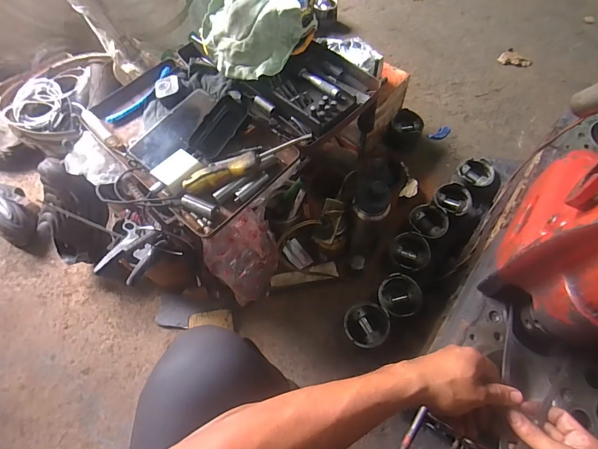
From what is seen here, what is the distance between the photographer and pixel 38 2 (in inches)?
51.07

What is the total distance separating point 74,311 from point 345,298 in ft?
2.078

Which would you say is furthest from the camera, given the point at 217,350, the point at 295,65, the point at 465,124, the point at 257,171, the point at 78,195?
the point at 465,124

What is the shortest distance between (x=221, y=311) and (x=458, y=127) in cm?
88.7

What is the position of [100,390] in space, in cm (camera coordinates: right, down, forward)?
(-41.0, 34.8, 75.5)

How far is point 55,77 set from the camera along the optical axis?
788mm

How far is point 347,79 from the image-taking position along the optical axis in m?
0.649

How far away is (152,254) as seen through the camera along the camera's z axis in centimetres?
71.0

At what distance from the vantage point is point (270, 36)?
1.875 feet

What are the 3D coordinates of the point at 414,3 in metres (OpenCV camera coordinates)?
(0.487, -0.919, 1.376)

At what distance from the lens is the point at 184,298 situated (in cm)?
83.6

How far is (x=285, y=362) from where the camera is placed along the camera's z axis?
2.444 ft

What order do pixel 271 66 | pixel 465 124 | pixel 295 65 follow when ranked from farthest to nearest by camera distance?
1. pixel 465 124
2. pixel 295 65
3. pixel 271 66

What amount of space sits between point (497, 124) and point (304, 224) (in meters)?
0.819

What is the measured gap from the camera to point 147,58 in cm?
68.7

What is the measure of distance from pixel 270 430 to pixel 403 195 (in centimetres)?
71.3

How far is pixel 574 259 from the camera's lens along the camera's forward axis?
0.313 m

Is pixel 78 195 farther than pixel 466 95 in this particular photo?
No

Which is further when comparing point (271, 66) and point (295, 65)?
point (295, 65)

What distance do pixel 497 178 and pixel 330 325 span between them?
22.88 inches

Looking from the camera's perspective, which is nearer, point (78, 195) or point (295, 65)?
point (295, 65)

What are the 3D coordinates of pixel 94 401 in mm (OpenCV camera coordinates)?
(-416, 366, 746)

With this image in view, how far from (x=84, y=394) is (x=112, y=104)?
1.944 ft
